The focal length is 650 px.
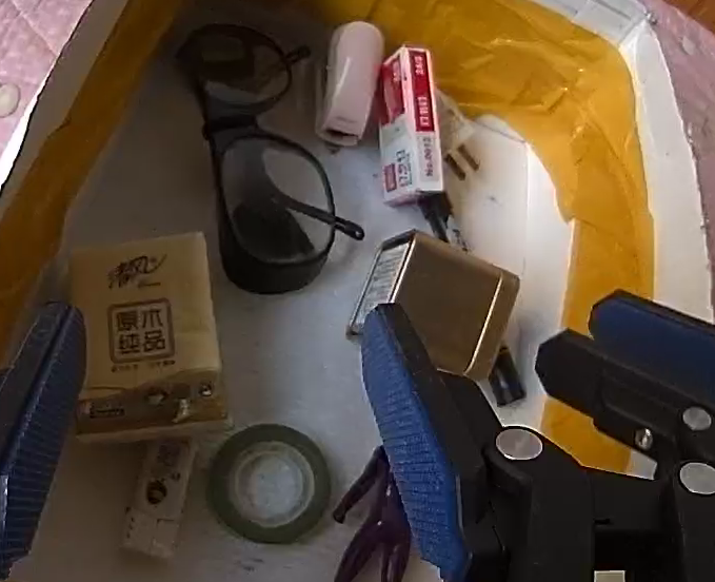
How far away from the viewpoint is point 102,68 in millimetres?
203

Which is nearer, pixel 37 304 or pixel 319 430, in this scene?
pixel 37 304

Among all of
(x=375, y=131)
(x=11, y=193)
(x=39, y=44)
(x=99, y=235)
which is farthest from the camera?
(x=375, y=131)

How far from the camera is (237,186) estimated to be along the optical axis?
288 mm

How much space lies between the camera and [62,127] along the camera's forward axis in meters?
0.182

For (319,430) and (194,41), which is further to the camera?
(194,41)

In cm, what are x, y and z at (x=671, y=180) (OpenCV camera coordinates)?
(13.3, -3.8, 24.7)

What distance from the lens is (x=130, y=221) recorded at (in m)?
0.265

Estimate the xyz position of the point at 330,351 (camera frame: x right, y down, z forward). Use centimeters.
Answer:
(-1.1, 2.6, 28.2)

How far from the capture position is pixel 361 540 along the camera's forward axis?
0.810 feet

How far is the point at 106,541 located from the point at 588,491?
19.4 cm

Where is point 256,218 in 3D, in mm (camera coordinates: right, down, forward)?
(-45, -32, 283)

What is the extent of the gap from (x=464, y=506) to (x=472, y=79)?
303mm

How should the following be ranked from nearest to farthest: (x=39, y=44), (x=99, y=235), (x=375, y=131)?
(x=99, y=235) < (x=39, y=44) < (x=375, y=131)

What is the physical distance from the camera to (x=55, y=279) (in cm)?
23.9

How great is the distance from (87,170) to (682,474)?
0.225 m

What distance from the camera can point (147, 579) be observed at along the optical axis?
8.59 inches

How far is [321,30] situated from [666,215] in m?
0.200

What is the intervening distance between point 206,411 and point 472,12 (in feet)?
0.752

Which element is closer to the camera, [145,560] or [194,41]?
[145,560]

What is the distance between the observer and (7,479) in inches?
2.81

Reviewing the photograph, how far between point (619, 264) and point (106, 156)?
232 millimetres

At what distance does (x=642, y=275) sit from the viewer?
0.251 metres
